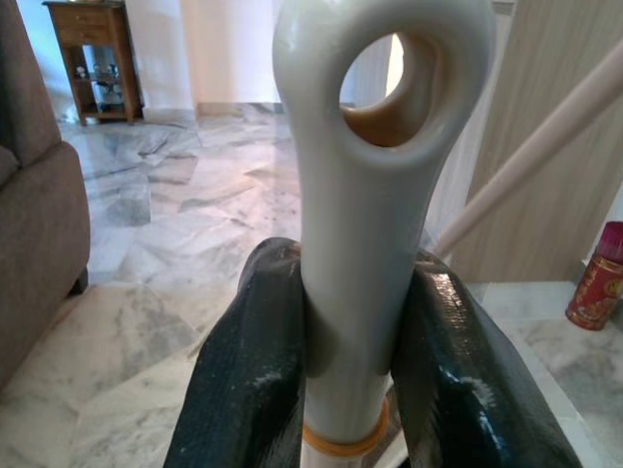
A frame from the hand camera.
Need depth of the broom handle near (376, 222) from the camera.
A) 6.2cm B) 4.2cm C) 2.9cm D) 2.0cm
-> A
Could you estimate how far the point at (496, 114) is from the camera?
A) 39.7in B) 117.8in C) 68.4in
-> A
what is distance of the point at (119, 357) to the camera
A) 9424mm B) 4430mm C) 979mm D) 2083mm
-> C
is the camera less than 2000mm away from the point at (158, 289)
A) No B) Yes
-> B
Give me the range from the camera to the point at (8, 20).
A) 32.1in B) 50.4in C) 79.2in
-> A
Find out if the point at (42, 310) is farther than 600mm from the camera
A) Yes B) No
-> A
